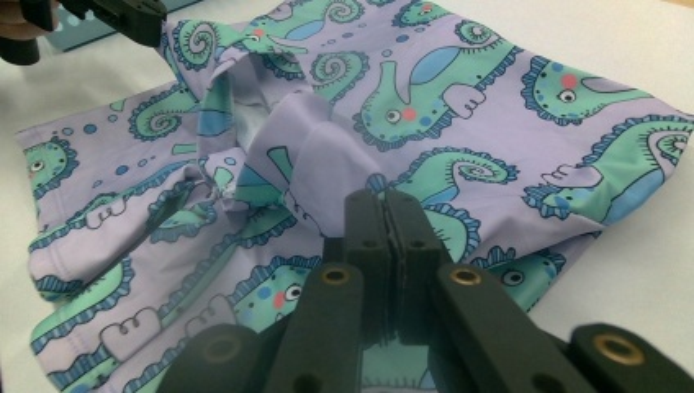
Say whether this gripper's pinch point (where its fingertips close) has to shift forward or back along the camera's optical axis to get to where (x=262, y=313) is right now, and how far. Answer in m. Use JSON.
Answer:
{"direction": "forward", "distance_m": 0.048}

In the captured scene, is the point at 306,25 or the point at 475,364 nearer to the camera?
the point at 475,364

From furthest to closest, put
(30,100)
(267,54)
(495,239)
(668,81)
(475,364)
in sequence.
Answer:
(30,100), (668,81), (267,54), (495,239), (475,364)

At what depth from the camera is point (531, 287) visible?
14.5 cm

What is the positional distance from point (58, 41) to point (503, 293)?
452 millimetres

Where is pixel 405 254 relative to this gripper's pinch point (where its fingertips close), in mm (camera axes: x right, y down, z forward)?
(4, 6, -37)

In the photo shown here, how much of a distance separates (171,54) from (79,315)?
15.3 centimetres

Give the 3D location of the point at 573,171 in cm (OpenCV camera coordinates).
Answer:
(10.7, -1.2, 16.7)

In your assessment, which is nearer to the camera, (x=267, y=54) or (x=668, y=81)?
(x=267, y=54)

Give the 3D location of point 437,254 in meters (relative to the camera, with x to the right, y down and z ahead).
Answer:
(0.019, 0.013, 0.075)

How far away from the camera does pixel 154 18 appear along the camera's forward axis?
210 mm

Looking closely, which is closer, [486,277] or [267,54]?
[486,277]

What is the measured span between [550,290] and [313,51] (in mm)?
208

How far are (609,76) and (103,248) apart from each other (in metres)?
0.33

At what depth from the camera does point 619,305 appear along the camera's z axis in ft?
0.49

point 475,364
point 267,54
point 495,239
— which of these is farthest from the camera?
point 267,54

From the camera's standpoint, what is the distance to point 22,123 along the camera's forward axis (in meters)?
0.29

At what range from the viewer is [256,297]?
165 millimetres

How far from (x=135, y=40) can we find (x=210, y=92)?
0.07 m

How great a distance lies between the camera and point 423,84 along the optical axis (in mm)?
211

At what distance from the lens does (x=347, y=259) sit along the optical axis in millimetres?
77

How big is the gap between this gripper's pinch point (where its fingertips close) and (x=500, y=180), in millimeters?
88

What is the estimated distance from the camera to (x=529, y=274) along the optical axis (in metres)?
0.15

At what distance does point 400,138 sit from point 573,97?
9.7 centimetres

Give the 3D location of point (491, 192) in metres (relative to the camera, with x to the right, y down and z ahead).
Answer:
(0.068, -0.002, 0.165)

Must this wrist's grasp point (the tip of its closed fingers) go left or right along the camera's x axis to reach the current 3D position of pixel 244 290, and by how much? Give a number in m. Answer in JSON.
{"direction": "left", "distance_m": 0.057}

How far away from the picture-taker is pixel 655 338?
0.14 meters
